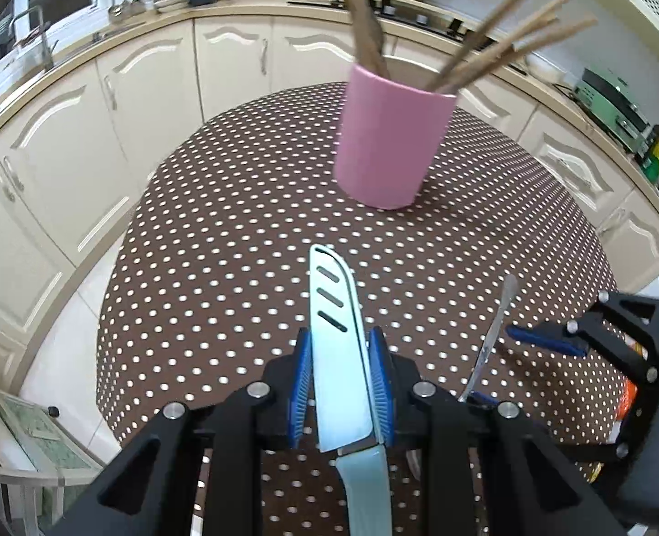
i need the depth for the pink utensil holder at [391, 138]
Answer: 17.8 centimeters
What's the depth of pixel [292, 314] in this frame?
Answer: 17.8 centimeters
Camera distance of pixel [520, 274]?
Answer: 21.9 centimeters
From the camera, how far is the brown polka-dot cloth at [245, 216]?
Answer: 21.5 centimeters
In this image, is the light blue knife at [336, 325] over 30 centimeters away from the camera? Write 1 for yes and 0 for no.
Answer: 0
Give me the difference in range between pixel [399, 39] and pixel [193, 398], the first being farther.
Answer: 40.2 centimeters
